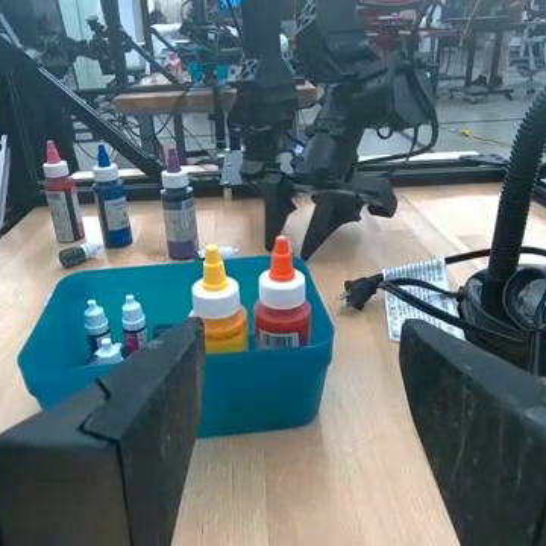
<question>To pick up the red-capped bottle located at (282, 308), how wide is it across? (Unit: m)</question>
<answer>0.025 m.</answer>
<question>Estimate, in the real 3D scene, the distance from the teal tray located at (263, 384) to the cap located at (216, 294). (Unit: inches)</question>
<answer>2.3 in.</answer>
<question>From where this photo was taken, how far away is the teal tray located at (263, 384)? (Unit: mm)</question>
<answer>279 mm.</answer>
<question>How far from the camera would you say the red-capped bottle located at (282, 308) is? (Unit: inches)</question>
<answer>10.9 in.</answer>
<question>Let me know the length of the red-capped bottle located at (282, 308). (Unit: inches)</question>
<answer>2.5 in.</answer>
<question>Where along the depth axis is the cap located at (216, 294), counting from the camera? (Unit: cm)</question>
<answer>26.9 cm.</answer>
